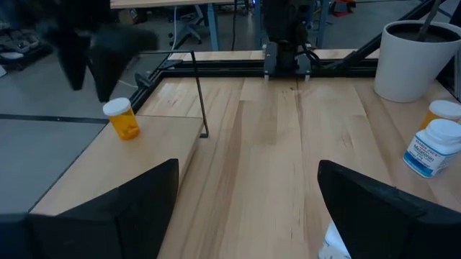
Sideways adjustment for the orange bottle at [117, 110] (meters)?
0.199 to the left
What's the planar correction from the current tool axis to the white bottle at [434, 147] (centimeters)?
28.1 to the right and 8.0 down
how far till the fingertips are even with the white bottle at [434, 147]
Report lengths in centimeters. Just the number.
20.9
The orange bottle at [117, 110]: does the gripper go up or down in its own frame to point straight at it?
down
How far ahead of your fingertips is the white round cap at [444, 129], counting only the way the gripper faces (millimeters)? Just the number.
212
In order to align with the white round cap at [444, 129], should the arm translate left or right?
right
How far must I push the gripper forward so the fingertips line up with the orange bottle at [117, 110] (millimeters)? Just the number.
274
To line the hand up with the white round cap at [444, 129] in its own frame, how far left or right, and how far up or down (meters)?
0.289 to the right and 0.052 down
